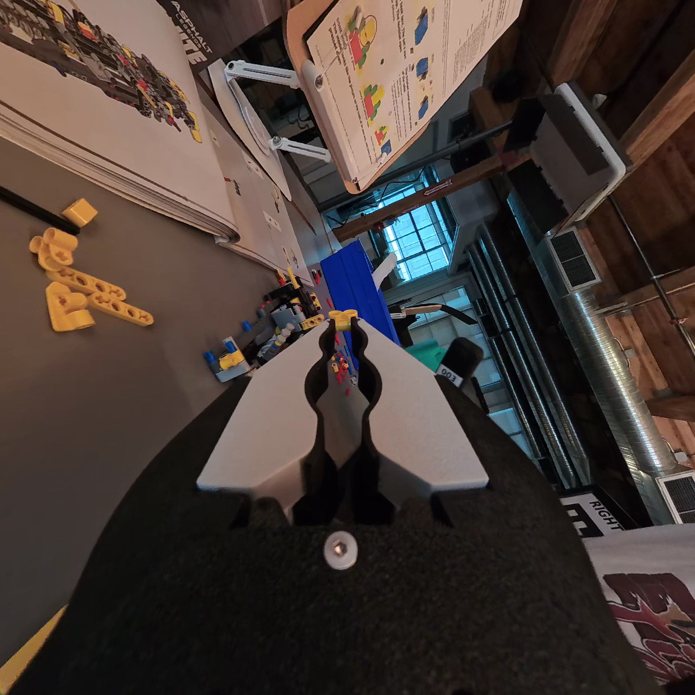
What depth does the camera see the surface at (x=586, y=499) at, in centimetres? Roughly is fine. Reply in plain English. From the viewpoint of this photo, the surface at (x=586, y=499) is 73 centimetres away.
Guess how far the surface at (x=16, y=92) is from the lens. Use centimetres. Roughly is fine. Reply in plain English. From the lens, the surface at (x=16, y=92) is about 14 centimetres away.
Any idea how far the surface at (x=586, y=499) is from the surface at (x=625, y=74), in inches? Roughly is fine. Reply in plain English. Between the surface at (x=586, y=499) and the surface at (x=625, y=74), the distance is 159 inches.
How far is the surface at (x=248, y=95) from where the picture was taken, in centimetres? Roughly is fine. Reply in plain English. The depth of the surface at (x=248, y=95) is 322 centimetres.
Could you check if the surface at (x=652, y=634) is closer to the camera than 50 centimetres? yes
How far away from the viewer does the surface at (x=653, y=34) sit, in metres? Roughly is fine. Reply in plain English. Relative to the camera, the surface at (x=653, y=34) sits at a depth of 2.38 metres.
